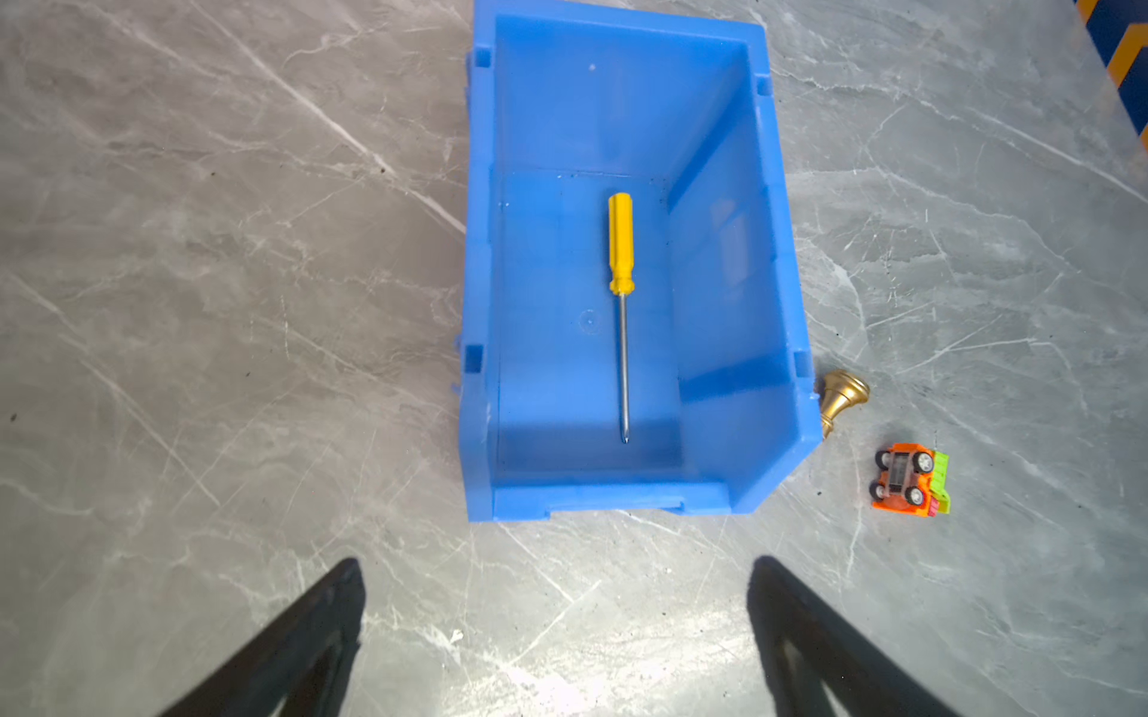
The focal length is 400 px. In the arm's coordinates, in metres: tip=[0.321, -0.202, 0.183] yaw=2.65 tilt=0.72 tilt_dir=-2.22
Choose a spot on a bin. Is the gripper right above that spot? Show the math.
Bin: pixel (616, 100)
Where the gripper would land: (529, 516)
Gap right in the image ≈ 0.048 m
Gap up in the image ≈ 0.223 m
Image right, in the arm's axes = (cos(yaw), sin(yaw)) = (cos(2.65), sin(2.65)) = (-0.882, 0.472)
Image up, in the arm's axes = (-sin(yaw), cos(yaw)) = (-0.472, -0.882)
Move = gap right × image right + gap up × image up = 0.048 × (-0.882, 0.472) + 0.223 × (-0.472, -0.882) = (-0.148, -0.174) m
Target = tip + move = (0.321, -0.202) + (-0.148, -0.174) = (0.173, -0.376) m
Distance to move = √((-0.148)² + (-0.174)²) = 0.228 m
Lined up (within 0.02 m)? 0.228 ≥ 0.02, so no
